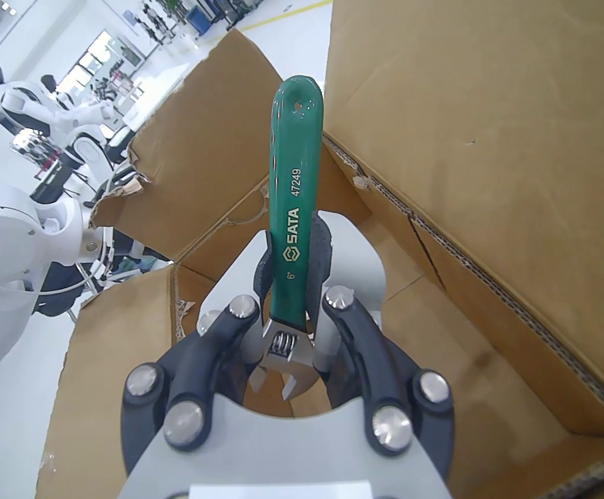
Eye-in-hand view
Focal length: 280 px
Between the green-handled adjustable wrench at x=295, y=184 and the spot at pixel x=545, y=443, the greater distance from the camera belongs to the spot at pixel x=545, y=443.
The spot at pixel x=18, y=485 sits 60.3 inches from the camera.
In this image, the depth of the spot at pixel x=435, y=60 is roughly 5.6 inches.
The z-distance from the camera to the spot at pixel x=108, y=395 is 9.0 inches.
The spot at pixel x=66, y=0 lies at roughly 186.3 inches from the camera.
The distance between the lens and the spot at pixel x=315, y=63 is 81.6 inches.
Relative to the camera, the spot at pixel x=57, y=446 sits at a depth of 8.4 inches.
